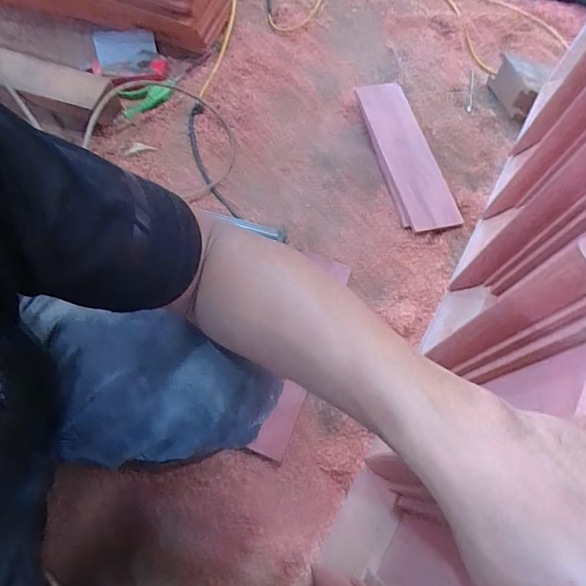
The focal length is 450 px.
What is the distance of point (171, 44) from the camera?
97.3cm

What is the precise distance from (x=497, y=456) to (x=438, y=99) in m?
0.939

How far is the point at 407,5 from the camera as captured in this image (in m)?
1.066

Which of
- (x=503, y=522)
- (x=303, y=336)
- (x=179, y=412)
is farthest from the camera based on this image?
(x=179, y=412)

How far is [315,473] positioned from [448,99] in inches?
31.61

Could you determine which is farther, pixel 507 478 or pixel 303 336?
pixel 303 336

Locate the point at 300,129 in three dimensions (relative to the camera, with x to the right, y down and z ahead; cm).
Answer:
(1.6, -33.9, 94.2)

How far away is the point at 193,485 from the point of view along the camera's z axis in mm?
668

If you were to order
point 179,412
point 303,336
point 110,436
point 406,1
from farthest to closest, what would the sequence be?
1. point 406,1
2. point 110,436
3. point 179,412
4. point 303,336

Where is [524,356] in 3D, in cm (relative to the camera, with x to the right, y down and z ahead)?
(19.2, 5.3, 37.7)

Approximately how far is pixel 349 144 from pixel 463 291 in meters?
0.431

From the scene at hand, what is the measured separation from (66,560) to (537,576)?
63.6 cm

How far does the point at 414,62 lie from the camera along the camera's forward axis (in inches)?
40.14

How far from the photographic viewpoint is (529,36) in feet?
3.460

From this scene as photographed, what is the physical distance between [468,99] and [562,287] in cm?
78.7

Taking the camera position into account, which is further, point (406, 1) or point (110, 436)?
point (406, 1)

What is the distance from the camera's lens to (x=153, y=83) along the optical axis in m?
0.919

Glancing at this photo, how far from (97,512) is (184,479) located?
12.6 cm

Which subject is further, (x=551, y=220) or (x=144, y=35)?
(x=144, y=35)

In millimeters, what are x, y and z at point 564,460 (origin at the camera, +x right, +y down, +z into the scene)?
(125, 77, 209)

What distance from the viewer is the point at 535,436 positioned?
215 millimetres

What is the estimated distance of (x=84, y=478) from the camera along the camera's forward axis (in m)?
0.667

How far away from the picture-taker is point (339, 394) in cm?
25.5
